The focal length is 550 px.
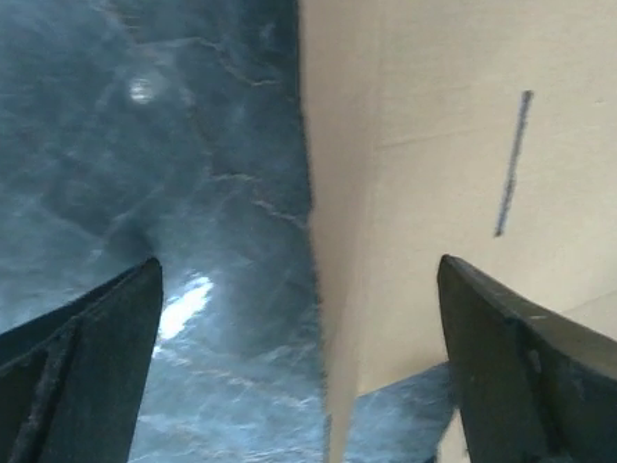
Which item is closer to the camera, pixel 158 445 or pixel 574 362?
pixel 574 362

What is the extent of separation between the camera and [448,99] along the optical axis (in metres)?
0.18

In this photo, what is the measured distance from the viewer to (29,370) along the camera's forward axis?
0.08 m

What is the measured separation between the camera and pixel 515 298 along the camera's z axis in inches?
4.59

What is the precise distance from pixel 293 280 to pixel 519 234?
0.10m

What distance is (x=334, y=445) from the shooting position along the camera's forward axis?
9.21 inches

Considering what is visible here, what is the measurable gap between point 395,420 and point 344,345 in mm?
62

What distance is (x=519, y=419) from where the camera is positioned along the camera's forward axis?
9.2 cm

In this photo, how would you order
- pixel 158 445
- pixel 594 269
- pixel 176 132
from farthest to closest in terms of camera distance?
pixel 594 269, pixel 158 445, pixel 176 132

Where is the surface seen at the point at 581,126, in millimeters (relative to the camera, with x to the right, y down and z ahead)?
(109, -42, 214)

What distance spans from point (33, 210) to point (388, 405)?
16.9 centimetres

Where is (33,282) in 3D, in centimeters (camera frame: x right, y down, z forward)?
(-7.1, 1.3, 13.9)

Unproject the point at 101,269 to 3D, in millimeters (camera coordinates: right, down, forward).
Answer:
(-56, 10, 147)

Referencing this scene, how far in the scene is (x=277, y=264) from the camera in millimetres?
174

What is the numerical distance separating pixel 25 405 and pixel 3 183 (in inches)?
2.67

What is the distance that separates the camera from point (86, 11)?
0.383 feet

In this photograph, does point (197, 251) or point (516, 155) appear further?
point (516, 155)

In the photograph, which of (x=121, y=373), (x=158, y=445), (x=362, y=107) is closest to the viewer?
(x=121, y=373)

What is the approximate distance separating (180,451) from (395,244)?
0.10 meters

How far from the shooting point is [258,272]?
0.17 m

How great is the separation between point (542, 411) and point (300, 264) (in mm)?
104

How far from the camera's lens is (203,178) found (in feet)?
0.49

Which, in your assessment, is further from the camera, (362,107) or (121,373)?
(362,107)
